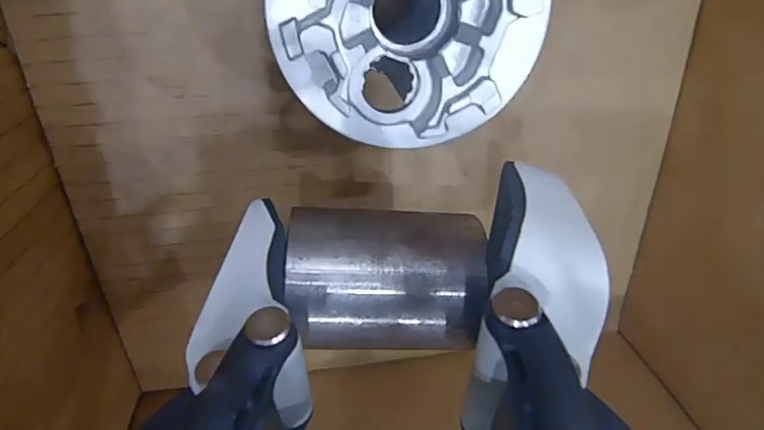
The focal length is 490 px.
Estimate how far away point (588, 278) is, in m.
0.09
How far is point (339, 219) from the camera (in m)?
0.12
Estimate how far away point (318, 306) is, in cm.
10.7
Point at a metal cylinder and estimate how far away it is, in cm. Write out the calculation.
Pixel: (368, 279)
Edges: (384, 348), (389, 211)
Apparent size = √((389 − 384)² + (348 − 211)²) = 137 px
Actual size ≈ 3.1 cm
Depth = focal length × actual size / apparent size = 490 × 3.1 / 137 = 11.1 cm
